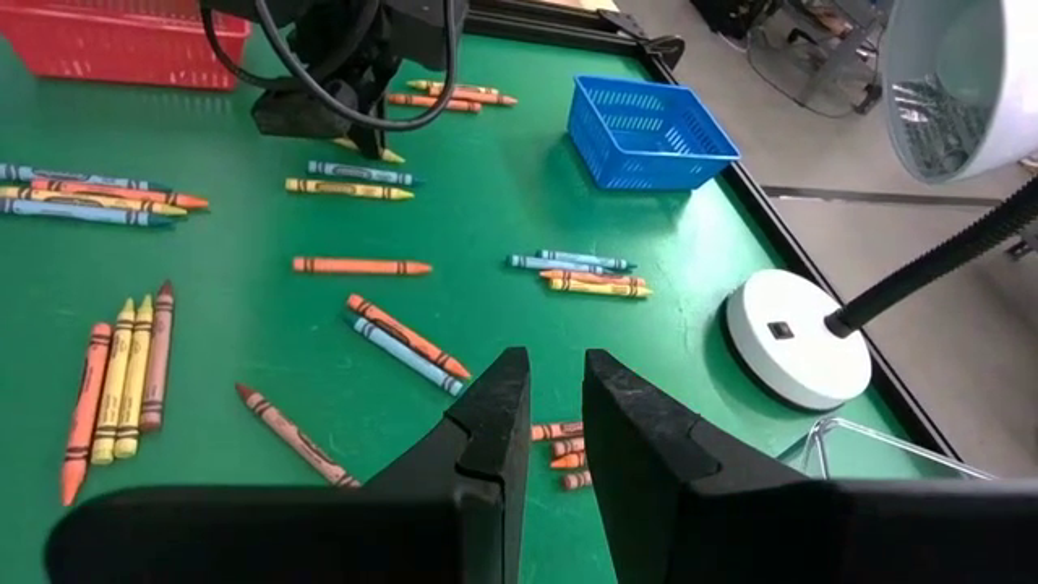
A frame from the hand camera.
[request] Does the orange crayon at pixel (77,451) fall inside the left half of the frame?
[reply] yes
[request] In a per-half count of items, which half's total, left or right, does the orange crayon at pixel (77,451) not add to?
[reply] right
